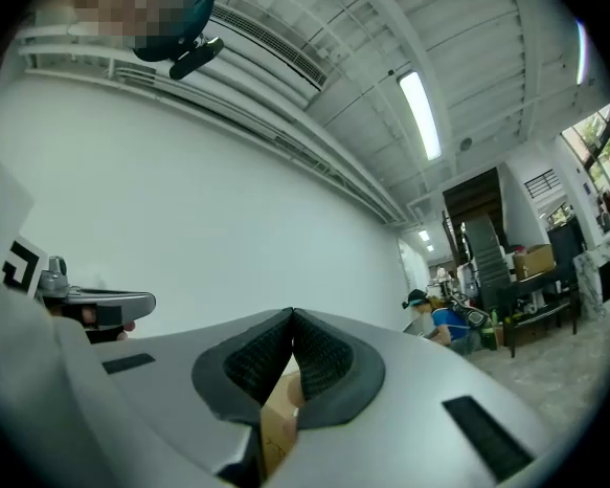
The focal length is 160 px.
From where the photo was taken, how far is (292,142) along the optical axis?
142.9cm

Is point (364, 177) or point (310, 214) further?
point (364, 177)

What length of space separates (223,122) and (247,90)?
337 mm

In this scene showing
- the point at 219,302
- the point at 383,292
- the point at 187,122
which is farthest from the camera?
the point at 383,292

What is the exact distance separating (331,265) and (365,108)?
168.7cm

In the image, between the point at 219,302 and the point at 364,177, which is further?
the point at 364,177

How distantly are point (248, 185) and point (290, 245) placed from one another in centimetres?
58.7

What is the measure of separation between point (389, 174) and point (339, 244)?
153.9 centimetres

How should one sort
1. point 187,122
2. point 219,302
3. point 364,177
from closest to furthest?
point 219,302
point 187,122
point 364,177

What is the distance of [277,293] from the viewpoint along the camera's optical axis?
1.051 metres

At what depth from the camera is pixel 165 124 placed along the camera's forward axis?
2.430ft

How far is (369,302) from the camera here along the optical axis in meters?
1.866

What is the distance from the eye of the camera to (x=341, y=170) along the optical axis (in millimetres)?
1711

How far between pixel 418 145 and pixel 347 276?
1.936m

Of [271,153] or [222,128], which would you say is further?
[271,153]

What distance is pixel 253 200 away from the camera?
114.5cm

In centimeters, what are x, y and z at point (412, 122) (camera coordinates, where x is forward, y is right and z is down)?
(132.4, 126.7, -136.7)

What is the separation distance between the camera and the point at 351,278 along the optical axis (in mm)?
1727

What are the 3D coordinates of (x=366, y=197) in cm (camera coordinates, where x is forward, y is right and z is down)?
(234.9, 98.2, -72.5)

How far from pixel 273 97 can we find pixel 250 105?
200 millimetres

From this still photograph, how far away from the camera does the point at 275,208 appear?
1275mm

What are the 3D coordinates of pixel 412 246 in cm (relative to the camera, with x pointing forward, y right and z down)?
(387.2, 293.2, 10.2)

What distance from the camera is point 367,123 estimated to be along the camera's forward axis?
1439mm
